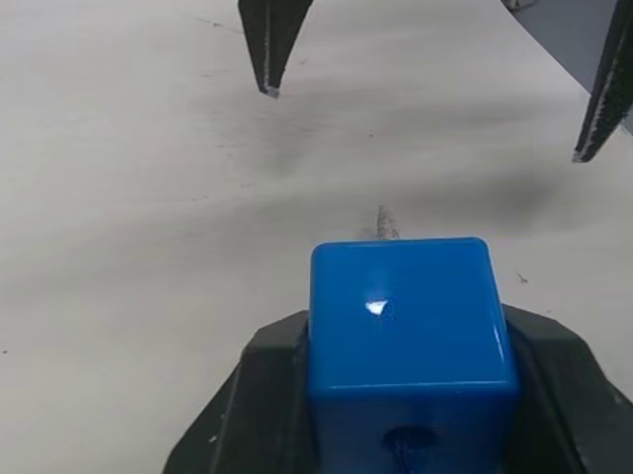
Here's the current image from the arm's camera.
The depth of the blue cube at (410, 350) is 3.0 in.
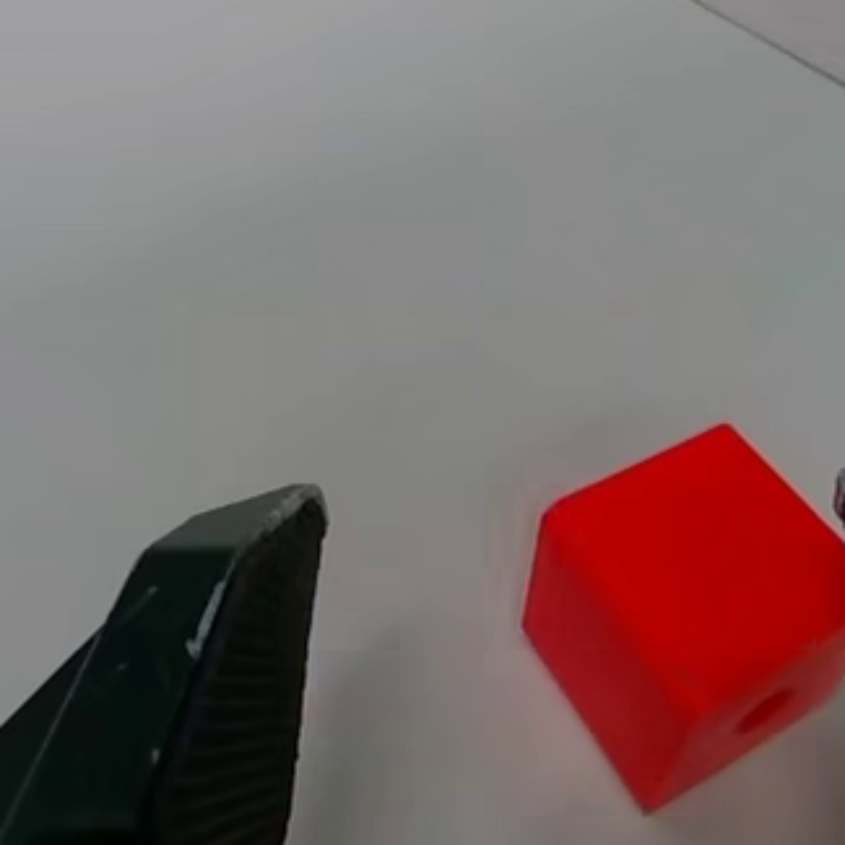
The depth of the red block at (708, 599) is 3.9 in.
